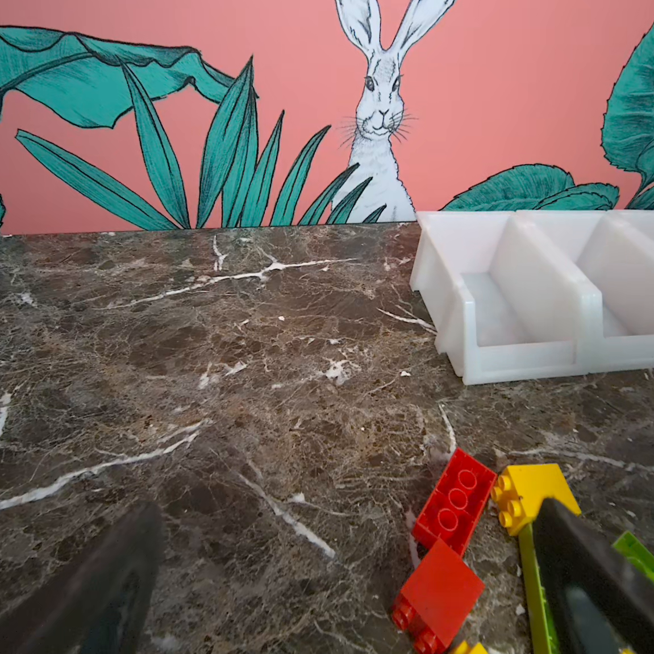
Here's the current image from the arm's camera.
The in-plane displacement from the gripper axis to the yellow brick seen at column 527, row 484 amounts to 123 mm right and 131 mm down.
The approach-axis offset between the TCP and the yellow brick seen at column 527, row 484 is 116 mm.
